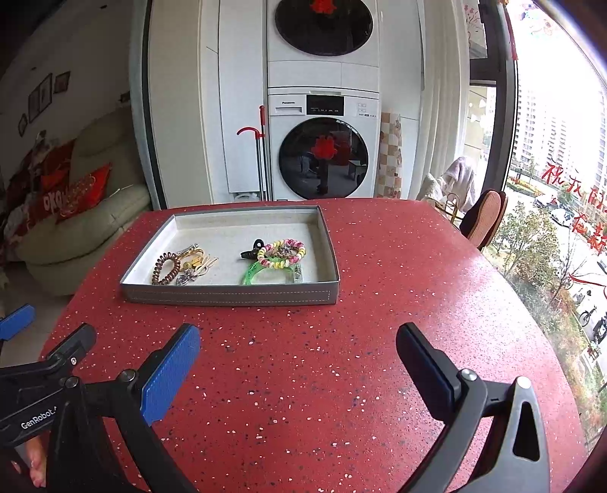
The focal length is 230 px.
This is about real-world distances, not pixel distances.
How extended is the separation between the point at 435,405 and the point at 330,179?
1.298 m

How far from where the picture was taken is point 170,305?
270 mm

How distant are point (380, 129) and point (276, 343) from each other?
1317 millimetres

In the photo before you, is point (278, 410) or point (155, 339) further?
point (155, 339)

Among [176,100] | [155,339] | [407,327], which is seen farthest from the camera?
[176,100]

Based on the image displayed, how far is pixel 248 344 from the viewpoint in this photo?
0.229 meters

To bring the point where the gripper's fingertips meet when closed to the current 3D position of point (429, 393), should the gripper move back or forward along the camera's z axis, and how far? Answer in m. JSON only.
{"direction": "back", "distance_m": 0.061}

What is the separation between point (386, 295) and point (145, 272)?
0.357 m

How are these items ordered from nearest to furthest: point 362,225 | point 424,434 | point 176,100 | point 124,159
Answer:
point 424,434, point 362,225, point 176,100, point 124,159

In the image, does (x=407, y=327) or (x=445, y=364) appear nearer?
(x=445, y=364)

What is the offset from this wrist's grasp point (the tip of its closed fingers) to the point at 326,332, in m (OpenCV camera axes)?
(0.030, 0.043, 0.112)

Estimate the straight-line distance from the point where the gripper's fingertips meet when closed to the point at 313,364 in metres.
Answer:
0.105

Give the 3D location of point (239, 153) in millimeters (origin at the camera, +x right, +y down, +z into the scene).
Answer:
(-325, -590, 1190)

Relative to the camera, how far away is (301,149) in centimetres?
115.1

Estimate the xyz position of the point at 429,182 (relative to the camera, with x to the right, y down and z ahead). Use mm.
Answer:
(527, -303, 789)

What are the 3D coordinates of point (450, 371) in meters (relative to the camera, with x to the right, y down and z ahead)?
(0.056, 0.041, 0.065)

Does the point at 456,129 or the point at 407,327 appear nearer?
the point at 407,327

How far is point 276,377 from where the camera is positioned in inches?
7.83

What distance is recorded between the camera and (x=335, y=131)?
1.089 meters

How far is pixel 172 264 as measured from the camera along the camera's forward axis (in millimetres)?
337

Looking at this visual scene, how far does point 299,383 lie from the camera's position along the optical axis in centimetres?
19.4

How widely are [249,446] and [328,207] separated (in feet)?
1.512

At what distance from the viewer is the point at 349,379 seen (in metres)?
0.196

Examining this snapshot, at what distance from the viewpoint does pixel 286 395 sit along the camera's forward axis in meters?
0.184

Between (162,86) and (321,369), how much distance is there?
45.27 inches

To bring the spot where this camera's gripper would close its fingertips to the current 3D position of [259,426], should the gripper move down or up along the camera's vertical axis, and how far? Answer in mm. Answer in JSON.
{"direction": "down", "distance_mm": 105}
